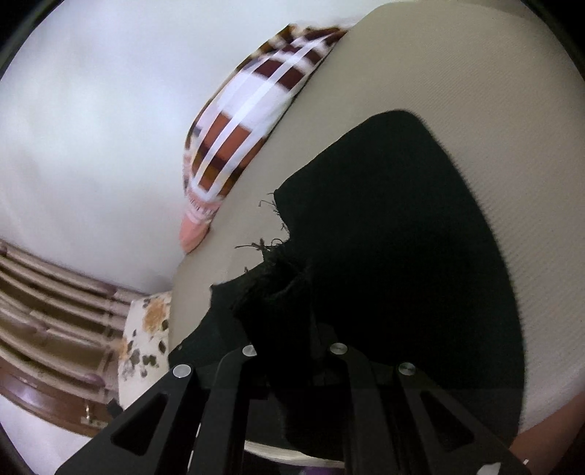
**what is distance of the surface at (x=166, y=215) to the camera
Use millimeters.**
Roughly 777 mm

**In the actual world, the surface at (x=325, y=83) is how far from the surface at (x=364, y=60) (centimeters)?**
Roughly 8.4 cm

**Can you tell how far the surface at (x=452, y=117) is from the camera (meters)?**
Roughly 0.125 m

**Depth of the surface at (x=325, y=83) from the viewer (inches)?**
Roughly 11.8 in

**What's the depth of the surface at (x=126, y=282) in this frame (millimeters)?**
Roughly 1071 mm

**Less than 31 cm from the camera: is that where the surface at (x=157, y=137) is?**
No

